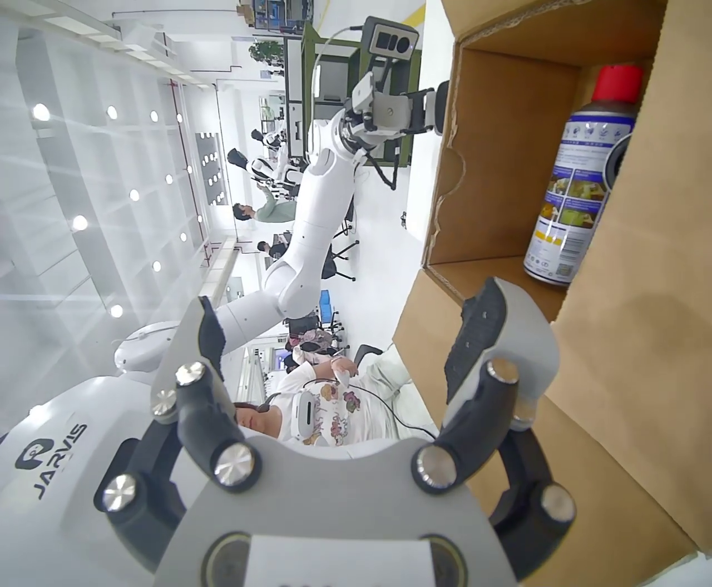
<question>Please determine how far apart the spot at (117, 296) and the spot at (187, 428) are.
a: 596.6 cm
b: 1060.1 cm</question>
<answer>a</answer>
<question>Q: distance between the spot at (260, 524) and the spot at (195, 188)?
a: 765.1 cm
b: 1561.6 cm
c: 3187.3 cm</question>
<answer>a</answer>
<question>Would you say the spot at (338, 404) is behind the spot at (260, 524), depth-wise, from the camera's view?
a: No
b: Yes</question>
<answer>b</answer>
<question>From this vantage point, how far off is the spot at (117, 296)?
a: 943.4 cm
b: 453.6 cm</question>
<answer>b</answer>
